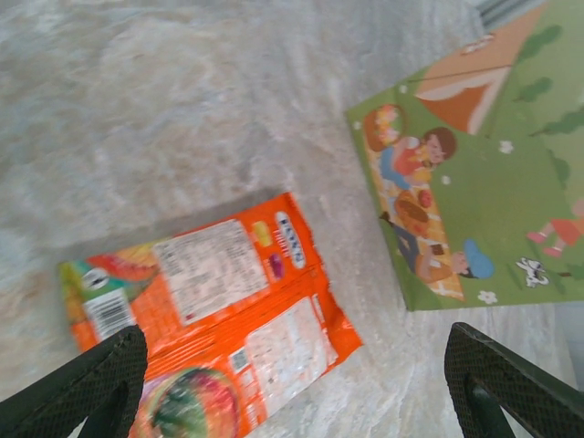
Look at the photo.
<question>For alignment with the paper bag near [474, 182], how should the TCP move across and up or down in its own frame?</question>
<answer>Shift 13.4 cm right and 2.3 cm down.</answer>
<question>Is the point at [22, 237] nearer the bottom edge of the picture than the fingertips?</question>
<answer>No.</answer>
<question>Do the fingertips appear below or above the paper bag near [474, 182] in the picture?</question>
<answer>The fingertips appear below the paper bag near [474, 182] in the picture.</answer>
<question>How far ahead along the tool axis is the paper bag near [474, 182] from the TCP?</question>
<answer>17.7 cm ahead.</answer>
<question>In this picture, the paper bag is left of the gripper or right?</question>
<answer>Right, no doubt.</answer>
